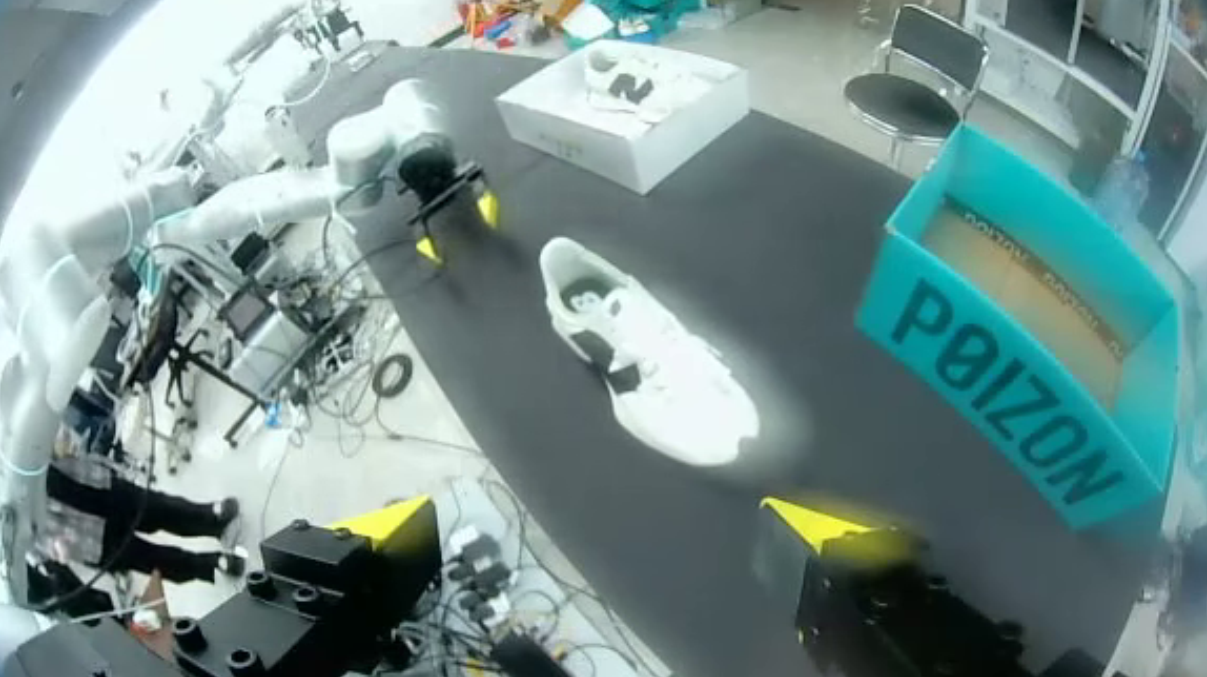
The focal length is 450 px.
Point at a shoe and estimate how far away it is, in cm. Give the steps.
Position in the image: (650, 360)
Edges: (607, 392), (674, 314)
Apparent size = √((674 − 607)² + (392 − 314)²) = 103 px
Real size ≈ 9.9 cm
Depth = focal length × real size ÷ apparent size = 450 × 9.9 ÷ 103 = 43.3 cm
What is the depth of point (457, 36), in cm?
389.5
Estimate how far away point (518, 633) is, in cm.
93.0
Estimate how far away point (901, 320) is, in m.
0.381
